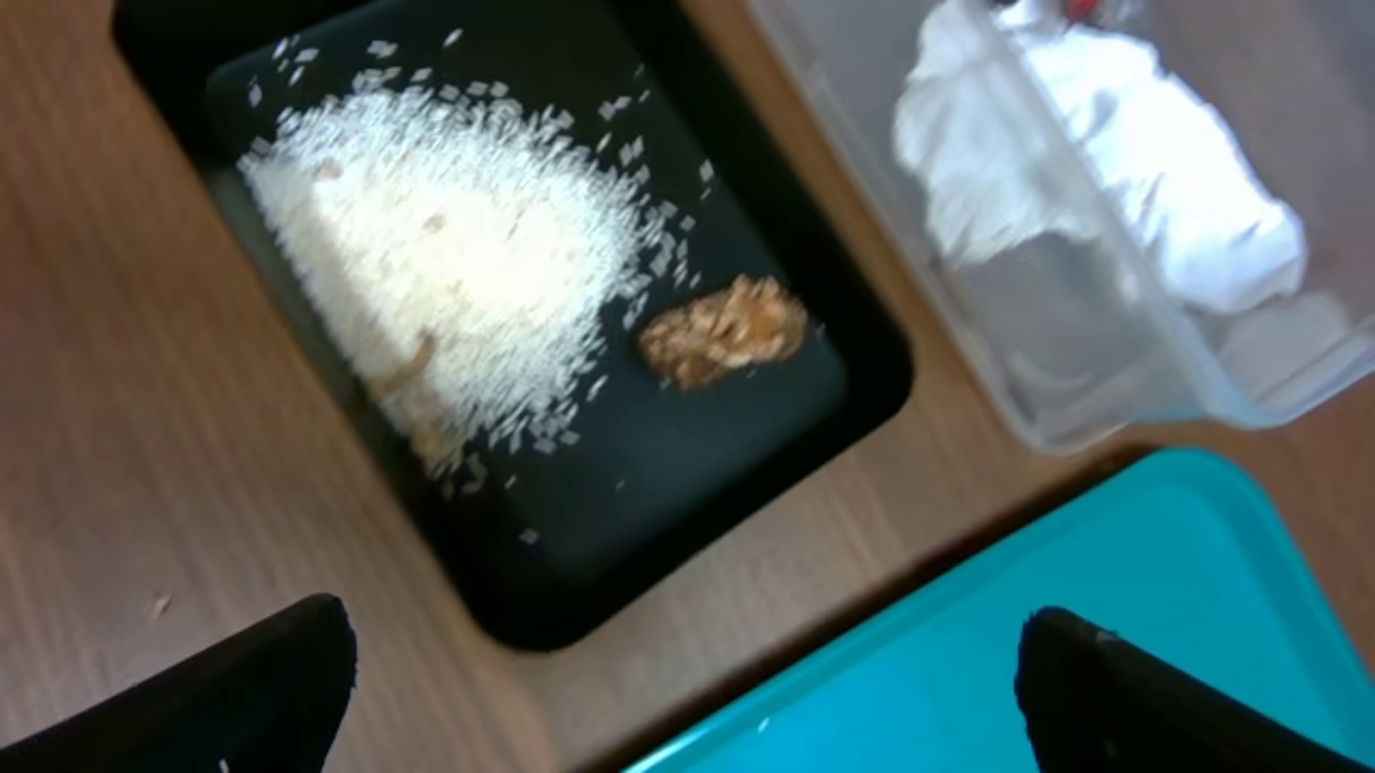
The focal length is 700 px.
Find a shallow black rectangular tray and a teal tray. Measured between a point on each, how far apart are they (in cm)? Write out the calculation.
Shallow black rectangular tray: pixel (679, 460), depth ~ 28.0 cm
Teal tray: pixel (1163, 557), depth ~ 31.3 cm
Difference in the image plane ~ 22.3 cm
Depth difference = 31.3 - 28.0 = 3.3 cm
Straight-line distance = sqrt(difference in the image plane**2 + depth difference**2) = sqrt(22.3**2 + 3.3**2) = 22.5 cm
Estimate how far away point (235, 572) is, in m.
0.24
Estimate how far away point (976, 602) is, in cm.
29.3
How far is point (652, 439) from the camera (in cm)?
27.9
